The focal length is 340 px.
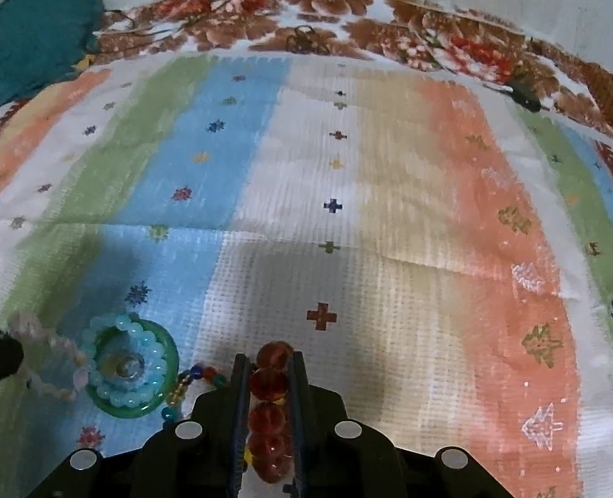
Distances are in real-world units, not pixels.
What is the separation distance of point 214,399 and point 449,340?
0.627 feet

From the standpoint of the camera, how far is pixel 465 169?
35.2 centimetres

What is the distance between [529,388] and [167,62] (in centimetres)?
67.3

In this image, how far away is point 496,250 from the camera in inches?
11.08

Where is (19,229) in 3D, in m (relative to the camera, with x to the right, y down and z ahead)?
(-0.304, -0.031, 0.272)

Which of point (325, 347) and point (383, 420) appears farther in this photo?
point (325, 347)

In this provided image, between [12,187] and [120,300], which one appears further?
[12,187]

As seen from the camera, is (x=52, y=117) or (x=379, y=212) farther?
(x=52, y=117)

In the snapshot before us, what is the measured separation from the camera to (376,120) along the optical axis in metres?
0.398

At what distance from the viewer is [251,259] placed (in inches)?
10.16

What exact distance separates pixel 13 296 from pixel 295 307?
0.843 feet

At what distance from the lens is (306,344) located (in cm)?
21.9

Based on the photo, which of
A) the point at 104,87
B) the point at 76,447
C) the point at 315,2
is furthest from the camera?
the point at 315,2

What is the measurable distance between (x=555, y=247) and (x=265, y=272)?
11.83 inches

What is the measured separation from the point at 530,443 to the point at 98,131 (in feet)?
1.862

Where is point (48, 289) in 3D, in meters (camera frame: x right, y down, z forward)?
(-0.222, 0.030, 0.234)

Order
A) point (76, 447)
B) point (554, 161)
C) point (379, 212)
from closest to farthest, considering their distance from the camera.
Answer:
1. point (76, 447)
2. point (379, 212)
3. point (554, 161)

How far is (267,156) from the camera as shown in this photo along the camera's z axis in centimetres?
34.2

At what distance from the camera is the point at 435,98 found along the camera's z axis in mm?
454

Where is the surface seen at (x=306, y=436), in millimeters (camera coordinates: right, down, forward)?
(1, 45, 74)

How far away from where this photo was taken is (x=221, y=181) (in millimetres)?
317

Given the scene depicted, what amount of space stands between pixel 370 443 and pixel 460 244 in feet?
0.815

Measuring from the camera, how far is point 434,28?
1.922ft
